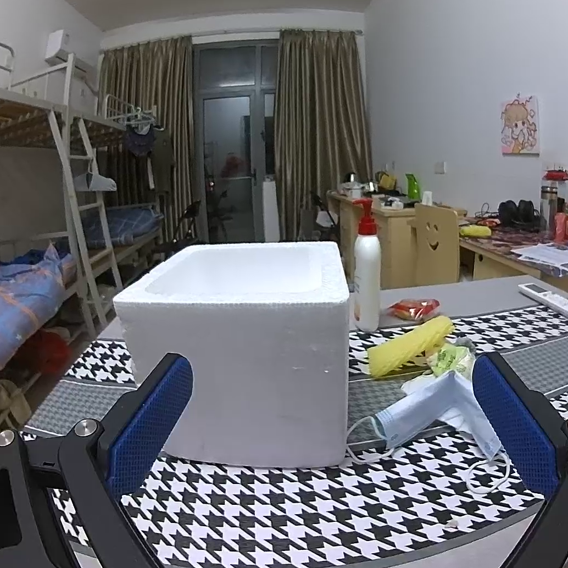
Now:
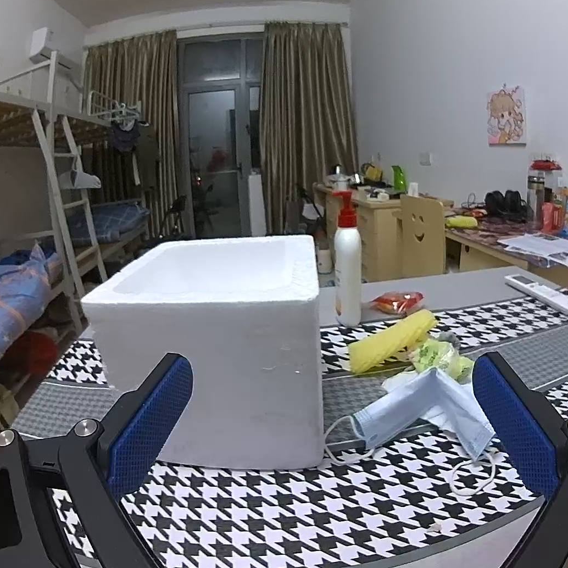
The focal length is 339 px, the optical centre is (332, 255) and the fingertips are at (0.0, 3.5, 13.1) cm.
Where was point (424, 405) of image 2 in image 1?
[442, 407]
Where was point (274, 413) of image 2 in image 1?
[301, 412]
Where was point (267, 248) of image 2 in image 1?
[293, 253]
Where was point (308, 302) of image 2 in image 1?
[340, 305]
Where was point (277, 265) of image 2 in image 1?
[304, 269]
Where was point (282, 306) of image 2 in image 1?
[314, 308]
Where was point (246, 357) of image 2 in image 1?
[276, 357]
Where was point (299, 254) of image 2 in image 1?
[326, 260]
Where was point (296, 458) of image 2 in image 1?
[319, 457]
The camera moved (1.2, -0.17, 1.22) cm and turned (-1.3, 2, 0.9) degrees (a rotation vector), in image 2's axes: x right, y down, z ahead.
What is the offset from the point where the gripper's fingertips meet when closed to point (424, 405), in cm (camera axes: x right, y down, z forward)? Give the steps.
In image 1: (442, 407)
Lens distortion: too large to triangulate
Estimated depth ≈ 28.9 cm
Right of the camera ≈ 8.7 cm
Down from the camera ≈ 14.1 cm
From the fingertips = (right, down, depth) − fingertips = (8.7, 14.1, 28.9) − (0.0, 3.5, 13.1) = (8.7, 10.6, 15.8) cm
If I closed now, would that point be between the fingertips? no
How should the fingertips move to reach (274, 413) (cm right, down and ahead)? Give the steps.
In image 1: (301, 412)
Lens distortion: too large to triangulate
Estimated depth ≈ 22.3 cm
Right of the camera ≈ -4.1 cm
Down from the camera ≈ 11.4 cm
From the fingertips = (right, down, depth) − fingertips = (-4.1, 11.4, 22.3) − (0.0, 3.5, 13.1) = (-4.1, 7.9, 9.2) cm
If I closed now, would that point be between the fingertips? no
